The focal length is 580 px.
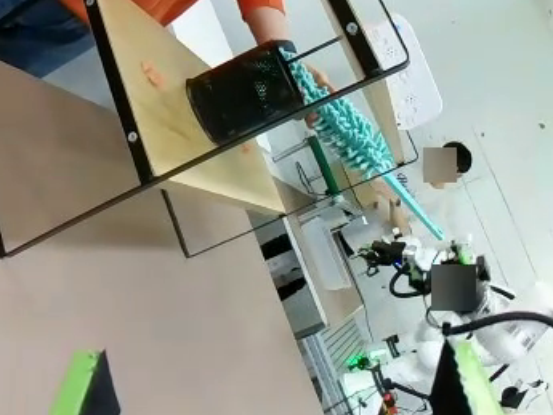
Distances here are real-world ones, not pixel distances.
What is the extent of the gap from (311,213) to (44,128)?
1.80m

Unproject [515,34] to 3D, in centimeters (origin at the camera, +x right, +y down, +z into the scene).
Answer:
(168.3, -120.3, 372.0)

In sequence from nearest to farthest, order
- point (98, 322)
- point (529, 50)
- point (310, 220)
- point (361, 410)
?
1. point (98, 322)
2. point (361, 410)
3. point (310, 220)
4. point (529, 50)

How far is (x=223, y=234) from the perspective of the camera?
1013 millimetres

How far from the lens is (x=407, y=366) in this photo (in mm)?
2049

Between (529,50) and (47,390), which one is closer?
(47,390)

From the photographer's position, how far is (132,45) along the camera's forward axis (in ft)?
1.57

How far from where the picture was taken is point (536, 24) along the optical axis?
3680mm

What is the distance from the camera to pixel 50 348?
462 mm

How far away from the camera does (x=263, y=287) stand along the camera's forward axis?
112.2 cm

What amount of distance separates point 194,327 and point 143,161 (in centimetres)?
39.0

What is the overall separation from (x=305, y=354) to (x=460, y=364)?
1992mm

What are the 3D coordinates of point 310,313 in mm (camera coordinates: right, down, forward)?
(124, 387, 2100)

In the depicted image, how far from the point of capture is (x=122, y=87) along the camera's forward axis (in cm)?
42.3

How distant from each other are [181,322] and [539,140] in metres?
3.54

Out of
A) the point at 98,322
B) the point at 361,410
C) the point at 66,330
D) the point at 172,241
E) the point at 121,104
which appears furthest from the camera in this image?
the point at 361,410

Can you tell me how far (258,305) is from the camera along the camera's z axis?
3.425 feet

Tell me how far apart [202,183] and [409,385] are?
176.1 cm

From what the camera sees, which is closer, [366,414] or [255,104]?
[255,104]

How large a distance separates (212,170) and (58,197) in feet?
0.56

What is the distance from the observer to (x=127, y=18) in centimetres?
49.3

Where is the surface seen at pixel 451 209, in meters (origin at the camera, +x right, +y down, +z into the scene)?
(1.175, 0.013, 3.789)

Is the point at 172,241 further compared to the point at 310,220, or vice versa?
the point at 310,220
